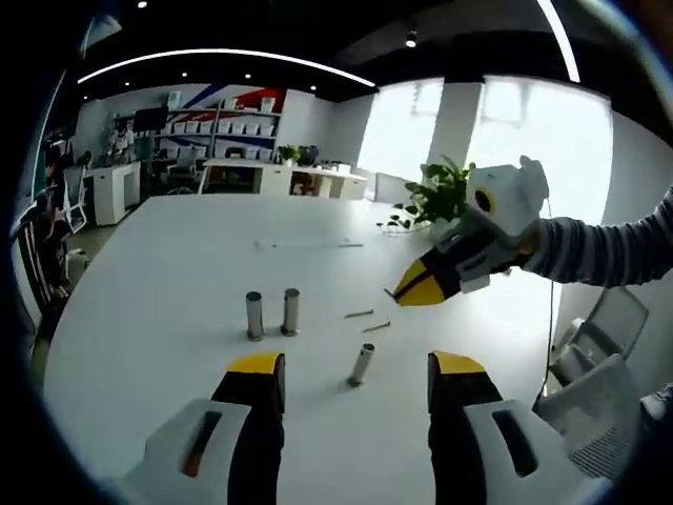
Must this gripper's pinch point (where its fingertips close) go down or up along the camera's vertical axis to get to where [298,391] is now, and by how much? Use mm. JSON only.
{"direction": "down", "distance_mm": 87}

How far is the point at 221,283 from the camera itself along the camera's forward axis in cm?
33.6

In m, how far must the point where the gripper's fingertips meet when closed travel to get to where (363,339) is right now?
0.199

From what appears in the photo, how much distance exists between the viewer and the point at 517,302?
0.521 meters

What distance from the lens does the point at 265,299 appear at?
1.095 ft

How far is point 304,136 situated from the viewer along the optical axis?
15.554 feet

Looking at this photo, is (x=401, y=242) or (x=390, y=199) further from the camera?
(x=390, y=199)

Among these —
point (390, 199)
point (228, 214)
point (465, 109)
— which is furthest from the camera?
point (465, 109)

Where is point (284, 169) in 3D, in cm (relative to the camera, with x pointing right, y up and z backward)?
(-86.2, 113.3, -265.1)

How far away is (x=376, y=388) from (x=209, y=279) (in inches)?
12.62

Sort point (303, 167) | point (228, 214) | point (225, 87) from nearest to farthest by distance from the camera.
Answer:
point (228, 214)
point (303, 167)
point (225, 87)

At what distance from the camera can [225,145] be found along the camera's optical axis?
12.476 ft

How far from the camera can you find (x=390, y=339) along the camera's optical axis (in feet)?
1.035

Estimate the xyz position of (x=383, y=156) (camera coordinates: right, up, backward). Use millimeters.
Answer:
(585, 1825, -3718)

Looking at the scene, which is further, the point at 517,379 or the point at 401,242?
the point at 401,242

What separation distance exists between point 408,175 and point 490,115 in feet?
5.342

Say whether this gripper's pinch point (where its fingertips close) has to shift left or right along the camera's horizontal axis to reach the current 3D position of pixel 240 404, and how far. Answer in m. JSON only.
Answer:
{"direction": "left", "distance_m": 0.042}

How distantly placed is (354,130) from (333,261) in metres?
4.751

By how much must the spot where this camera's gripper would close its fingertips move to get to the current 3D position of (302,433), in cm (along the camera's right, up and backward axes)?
(-5.0, -11.0, -4.4)

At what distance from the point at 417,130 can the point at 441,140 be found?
0.655m

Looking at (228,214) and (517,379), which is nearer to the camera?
(517,379)

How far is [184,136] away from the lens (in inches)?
125.37

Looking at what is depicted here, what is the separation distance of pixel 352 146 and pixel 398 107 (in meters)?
1.423

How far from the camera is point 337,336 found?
30.0 centimetres

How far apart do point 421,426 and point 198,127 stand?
539.8cm

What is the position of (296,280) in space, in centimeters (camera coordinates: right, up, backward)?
(-10.2, -4.3, -40.6)

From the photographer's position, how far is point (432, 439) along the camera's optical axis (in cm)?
6.4
